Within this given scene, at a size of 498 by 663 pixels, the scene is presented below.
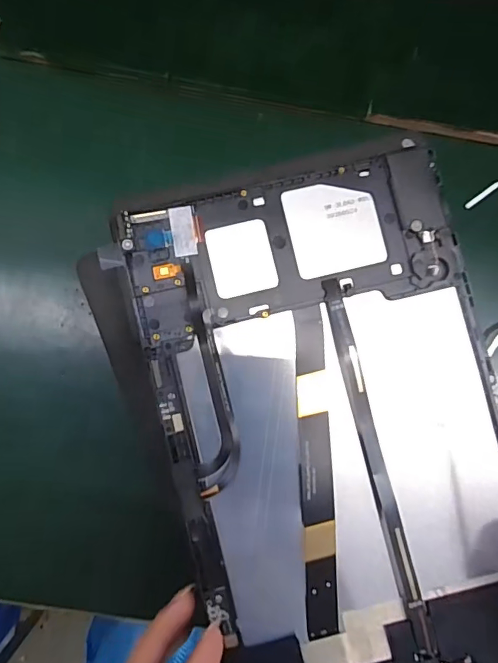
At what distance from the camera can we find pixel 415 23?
1.096 feet

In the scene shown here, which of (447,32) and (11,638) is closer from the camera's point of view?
(447,32)

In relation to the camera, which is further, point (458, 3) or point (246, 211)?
point (458, 3)

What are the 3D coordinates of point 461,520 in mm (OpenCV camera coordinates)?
(127, 115, 286)

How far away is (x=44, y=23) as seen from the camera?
30.8cm

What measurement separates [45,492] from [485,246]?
345 mm

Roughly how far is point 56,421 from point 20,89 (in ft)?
0.73

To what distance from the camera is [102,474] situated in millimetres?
297

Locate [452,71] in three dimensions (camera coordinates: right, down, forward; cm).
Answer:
(14.2, -18.3, 33.8)

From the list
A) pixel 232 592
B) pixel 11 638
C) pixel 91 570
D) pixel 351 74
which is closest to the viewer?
pixel 232 592

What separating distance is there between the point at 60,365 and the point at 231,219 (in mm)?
165

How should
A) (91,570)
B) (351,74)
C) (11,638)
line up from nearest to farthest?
(91,570), (351,74), (11,638)

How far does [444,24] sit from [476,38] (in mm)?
25

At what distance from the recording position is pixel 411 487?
307 millimetres

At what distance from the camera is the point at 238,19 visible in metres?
0.32

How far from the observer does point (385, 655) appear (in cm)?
20.2

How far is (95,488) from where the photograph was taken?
0.30 metres

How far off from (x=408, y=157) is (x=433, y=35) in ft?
0.61

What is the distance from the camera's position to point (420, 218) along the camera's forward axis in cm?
21.5

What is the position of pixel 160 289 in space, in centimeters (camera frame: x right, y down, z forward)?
(-4.0, -1.9, 20.5)

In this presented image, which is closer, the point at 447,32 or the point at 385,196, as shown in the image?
the point at 385,196

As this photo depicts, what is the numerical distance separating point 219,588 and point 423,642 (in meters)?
0.09

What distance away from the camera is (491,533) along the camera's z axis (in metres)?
0.27
